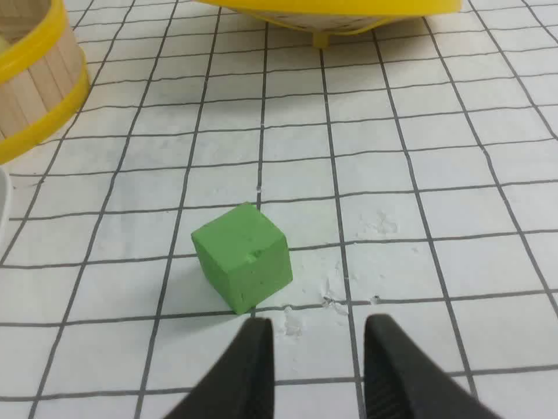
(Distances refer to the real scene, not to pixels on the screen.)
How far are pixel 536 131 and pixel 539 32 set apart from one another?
0.134m

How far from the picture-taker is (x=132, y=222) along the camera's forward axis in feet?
0.979

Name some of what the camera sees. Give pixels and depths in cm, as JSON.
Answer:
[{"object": "green cube", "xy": [243, 255], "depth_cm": 22.8}]

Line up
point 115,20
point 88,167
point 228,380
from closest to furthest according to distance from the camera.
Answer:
point 228,380, point 88,167, point 115,20

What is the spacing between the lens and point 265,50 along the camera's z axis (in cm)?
43.4

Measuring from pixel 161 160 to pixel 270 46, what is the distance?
6.26 inches

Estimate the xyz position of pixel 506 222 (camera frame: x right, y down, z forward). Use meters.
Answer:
(0.117, 0.007, 0.271)

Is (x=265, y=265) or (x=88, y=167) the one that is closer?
(x=265, y=265)

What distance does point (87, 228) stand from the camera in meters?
0.298

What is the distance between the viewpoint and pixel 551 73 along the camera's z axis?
369 mm

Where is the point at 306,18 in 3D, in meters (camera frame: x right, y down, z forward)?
(0.018, -0.125, 0.347)

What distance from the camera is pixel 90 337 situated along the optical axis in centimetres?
24.5

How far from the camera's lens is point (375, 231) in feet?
0.905

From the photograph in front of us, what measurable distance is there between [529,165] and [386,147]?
0.269 feet

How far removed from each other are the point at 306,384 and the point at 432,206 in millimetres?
124

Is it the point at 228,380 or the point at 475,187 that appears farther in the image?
the point at 475,187

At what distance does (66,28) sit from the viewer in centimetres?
37.5

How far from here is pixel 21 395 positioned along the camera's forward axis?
22.6cm
